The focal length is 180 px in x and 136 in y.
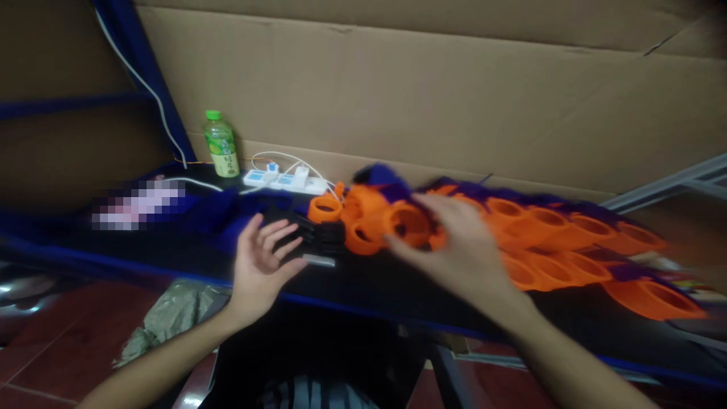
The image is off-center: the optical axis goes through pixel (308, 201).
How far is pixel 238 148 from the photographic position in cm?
48.7

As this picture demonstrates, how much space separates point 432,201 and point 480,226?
5.3 centimetres

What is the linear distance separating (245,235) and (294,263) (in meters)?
0.085

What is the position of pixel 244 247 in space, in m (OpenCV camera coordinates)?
(-0.082, 0.079, 0.234)

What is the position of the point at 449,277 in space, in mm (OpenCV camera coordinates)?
(138, 100, 177)

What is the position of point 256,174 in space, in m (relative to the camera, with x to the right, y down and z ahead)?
(-0.142, -0.095, 0.499)

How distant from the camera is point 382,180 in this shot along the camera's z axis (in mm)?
239

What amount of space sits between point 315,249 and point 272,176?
0.901 feet

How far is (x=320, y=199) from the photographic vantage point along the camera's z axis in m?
0.421

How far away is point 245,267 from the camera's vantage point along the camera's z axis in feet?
0.714

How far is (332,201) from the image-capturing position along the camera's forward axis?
41.7 cm

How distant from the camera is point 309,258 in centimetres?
33.8

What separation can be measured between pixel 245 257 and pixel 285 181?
30.8cm

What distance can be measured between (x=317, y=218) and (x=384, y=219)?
0.639 feet

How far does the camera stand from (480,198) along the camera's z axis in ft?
1.416

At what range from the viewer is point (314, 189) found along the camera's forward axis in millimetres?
492

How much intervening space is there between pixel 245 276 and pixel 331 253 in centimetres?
18.1

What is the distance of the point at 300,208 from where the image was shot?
448 millimetres
